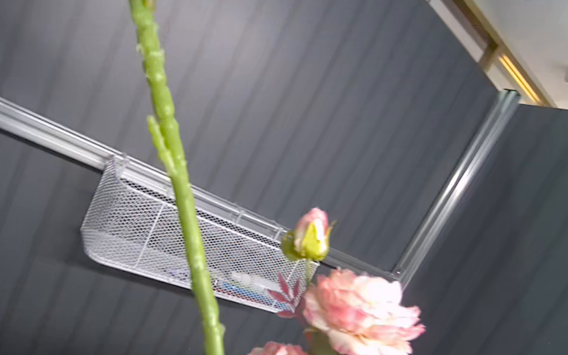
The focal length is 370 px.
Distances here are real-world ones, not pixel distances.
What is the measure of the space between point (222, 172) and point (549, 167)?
0.683m

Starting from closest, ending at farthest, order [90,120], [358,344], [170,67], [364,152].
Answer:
[358,344], [90,120], [170,67], [364,152]

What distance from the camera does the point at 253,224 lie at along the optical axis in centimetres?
69.4

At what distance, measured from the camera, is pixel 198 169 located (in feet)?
2.052

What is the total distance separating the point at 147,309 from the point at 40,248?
224 mm

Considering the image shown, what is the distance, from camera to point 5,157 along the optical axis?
0.462 meters

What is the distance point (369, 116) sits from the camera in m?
0.795

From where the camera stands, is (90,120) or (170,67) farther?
(170,67)

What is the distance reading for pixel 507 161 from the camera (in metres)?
0.946

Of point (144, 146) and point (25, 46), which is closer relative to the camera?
point (25, 46)

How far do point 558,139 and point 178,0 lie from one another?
804 millimetres

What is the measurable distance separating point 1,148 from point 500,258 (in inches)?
37.69

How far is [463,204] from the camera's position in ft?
3.199

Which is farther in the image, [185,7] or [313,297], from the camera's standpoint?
[185,7]

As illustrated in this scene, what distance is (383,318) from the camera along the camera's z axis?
22.3cm

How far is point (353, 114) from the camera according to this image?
0.770m

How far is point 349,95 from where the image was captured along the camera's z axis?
75.0cm

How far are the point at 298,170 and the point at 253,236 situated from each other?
0.150m

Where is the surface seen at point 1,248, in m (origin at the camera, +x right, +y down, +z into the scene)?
(-0.424, 0.098, 0.487)

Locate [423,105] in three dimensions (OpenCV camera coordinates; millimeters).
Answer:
(280, -135, 866)

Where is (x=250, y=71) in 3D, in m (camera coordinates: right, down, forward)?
(-0.059, -0.160, 0.627)

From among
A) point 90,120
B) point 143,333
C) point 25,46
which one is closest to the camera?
point 25,46

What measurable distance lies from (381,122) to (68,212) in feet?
2.021
